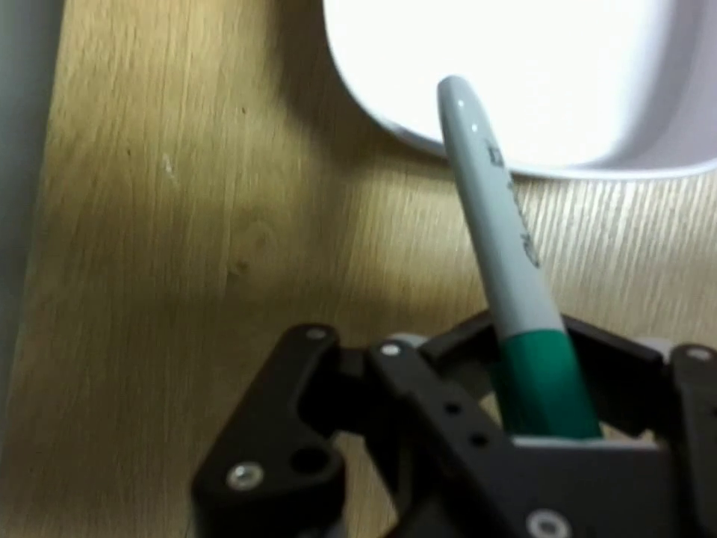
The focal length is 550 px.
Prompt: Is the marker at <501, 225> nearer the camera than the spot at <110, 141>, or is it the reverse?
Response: the marker at <501, 225>

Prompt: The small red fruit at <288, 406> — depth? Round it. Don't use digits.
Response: no small red fruit in this image

